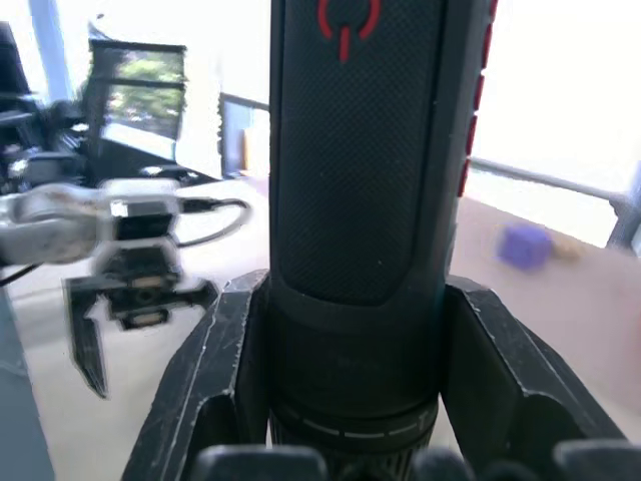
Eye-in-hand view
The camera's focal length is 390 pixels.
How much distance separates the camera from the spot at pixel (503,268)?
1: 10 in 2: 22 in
2
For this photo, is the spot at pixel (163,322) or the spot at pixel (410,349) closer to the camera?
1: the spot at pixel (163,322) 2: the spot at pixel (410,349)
2
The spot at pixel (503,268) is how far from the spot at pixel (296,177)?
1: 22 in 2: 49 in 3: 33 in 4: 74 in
1
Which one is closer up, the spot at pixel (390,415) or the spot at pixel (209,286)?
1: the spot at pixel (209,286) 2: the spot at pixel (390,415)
2
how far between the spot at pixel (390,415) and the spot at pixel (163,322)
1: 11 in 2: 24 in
1
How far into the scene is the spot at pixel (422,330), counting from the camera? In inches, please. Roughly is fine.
3 in
